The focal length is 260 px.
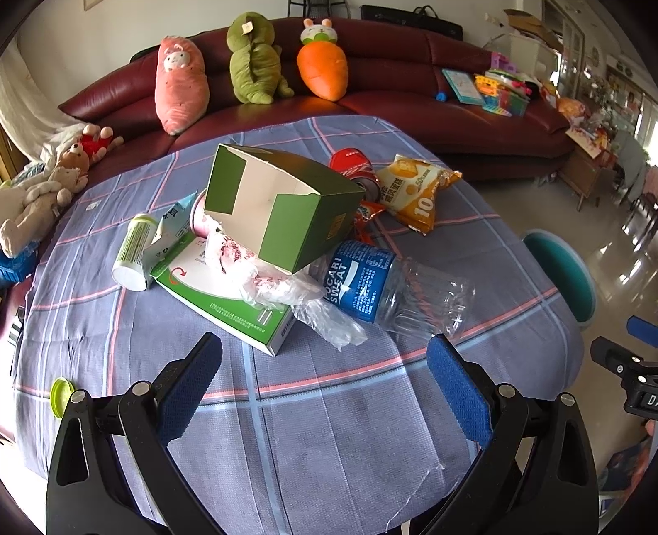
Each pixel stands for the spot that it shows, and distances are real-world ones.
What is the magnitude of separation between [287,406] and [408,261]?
0.482ft

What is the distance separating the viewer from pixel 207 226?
0.786ft

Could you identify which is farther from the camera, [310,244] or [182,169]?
[182,169]

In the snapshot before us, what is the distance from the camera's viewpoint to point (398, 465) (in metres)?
0.141

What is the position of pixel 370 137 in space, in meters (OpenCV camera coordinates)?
(0.089, -0.273, 0.480)

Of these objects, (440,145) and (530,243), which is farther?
(440,145)

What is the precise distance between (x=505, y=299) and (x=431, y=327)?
13.4 cm

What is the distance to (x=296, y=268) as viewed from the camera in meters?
0.168

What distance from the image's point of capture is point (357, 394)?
0.592 ft

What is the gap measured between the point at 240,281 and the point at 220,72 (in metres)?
1.246

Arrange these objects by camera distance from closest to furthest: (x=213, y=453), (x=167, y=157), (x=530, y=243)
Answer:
(x=213, y=453) → (x=530, y=243) → (x=167, y=157)

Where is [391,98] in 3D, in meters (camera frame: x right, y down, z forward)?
(0.292, -0.772, 0.955)

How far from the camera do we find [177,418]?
6.1 centimetres

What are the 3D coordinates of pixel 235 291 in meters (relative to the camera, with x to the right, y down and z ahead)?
(-0.078, 0.020, 0.204)

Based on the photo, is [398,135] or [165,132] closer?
[398,135]

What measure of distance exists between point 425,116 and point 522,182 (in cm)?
109.9

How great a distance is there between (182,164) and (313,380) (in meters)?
0.496

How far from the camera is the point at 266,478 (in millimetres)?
134

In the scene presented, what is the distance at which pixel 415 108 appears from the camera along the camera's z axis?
0.862 m

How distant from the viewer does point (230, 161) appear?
170mm

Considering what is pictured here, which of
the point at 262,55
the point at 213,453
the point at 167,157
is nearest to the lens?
the point at 213,453

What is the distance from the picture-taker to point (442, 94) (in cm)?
116.9

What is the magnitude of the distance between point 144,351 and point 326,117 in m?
0.610
